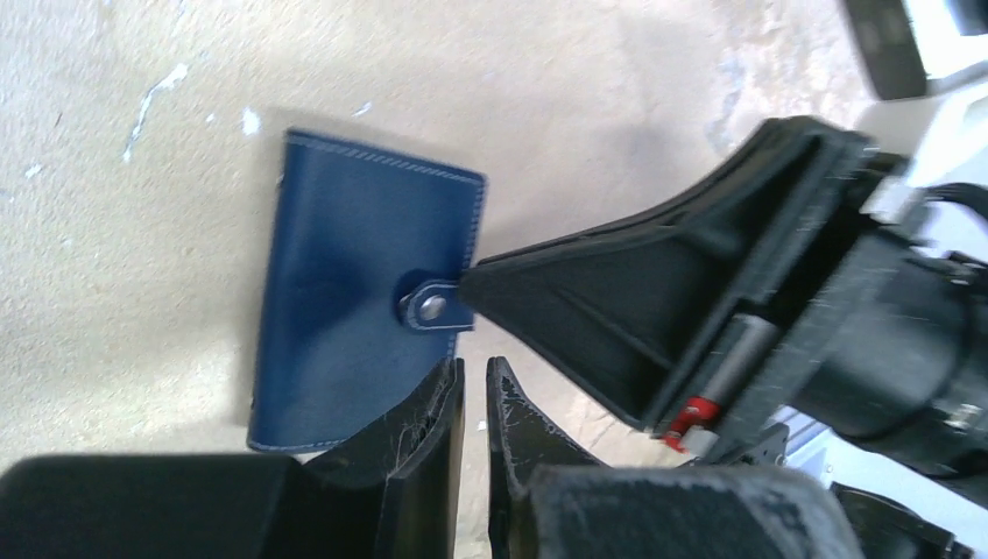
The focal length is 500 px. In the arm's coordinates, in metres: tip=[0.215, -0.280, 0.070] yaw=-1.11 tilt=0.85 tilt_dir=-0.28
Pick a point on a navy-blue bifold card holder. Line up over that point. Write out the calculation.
Navy-blue bifold card holder: pixel (365, 315)
Spot straight below the gripper: (403, 328)
Error right in the image ~ -0.013 m
Error up in the image ~ 0.008 m
Image right, in the arm's axes = (cos(yaw), sin(yaw)) = (cos(-1.11), sin(-1.11)) = (0.445, -0.896)
Image up, in the arm's axes = (-sin(yaw), cos(yaw)) = (0.896, 0.445)
Move = error right * image right + error up * image up = -0.013 * (0.445, -0.896) + 0.008 * (0.896, 0.445) = (0.001, 0.015) m
Goal = tip + move = (0.215, -0.280) + (0.001, 0.015) = (0.216, -0.265) m
Length of the move = sqrt(0.001**2 + 0.015**2) = 0.015 m
Lined up to begin with (within 0.02 m)? 0.015 < 0.02, so yes
